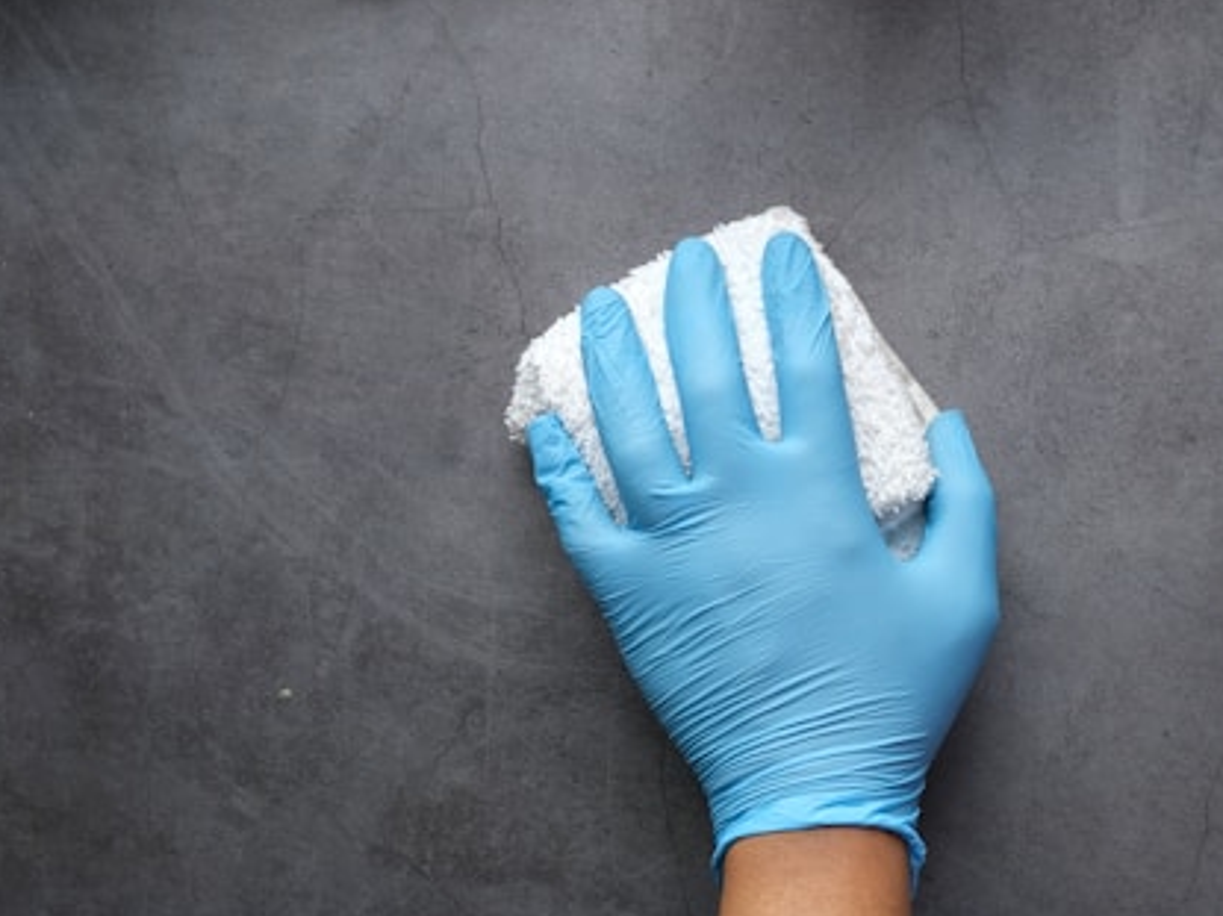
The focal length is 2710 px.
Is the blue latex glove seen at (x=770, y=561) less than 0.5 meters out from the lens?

Nope.

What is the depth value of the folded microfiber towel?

0.816 meters.

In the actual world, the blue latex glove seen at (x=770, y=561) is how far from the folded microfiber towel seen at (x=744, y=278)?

0.085 meters.

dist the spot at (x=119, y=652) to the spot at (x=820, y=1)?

0.300 meters.

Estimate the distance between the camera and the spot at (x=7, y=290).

0.853 meters.

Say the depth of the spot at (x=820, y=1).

0.849 meters.

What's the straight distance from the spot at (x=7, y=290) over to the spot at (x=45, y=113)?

0.057 meters.

